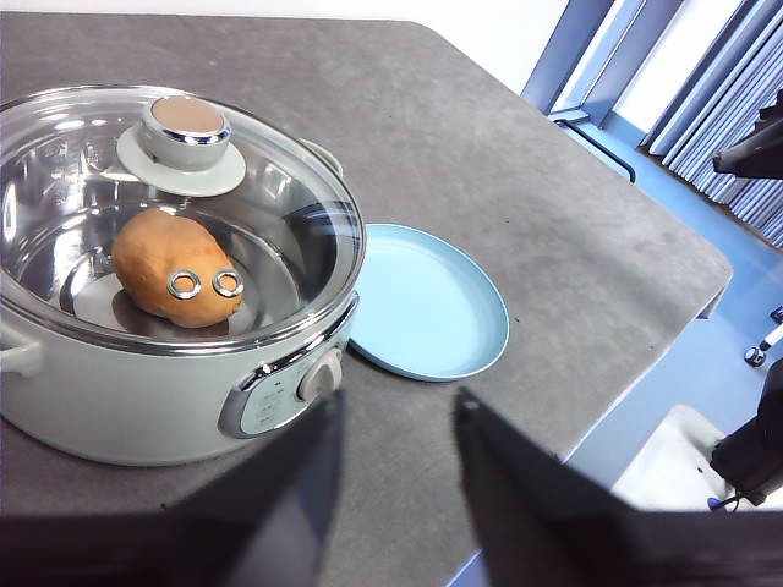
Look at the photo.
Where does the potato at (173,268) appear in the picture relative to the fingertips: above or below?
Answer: above
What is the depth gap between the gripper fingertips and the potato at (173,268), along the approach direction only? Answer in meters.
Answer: 0.227
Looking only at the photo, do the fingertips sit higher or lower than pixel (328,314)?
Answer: lower
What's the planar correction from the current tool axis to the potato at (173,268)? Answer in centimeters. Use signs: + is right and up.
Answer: (-14.6, -3.8)
